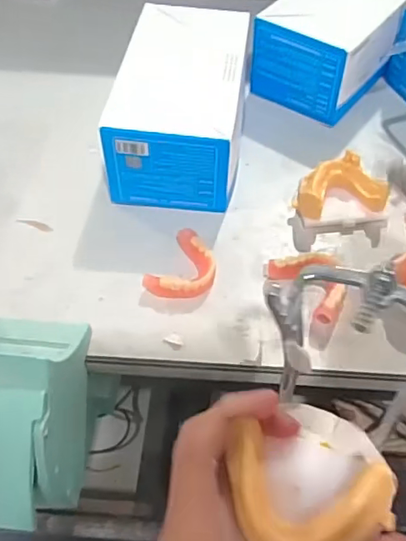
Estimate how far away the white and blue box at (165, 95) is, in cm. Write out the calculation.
Edges: (174, 6), (174, 209)
Actual size ≈ 17.8 cm
Size in the image = 209 - 6 = 203 px
Focal length ≈ 540 px
Distance = focal length × actual size / size in the image = 540 × 17.8 / 203 = 47.3 cm
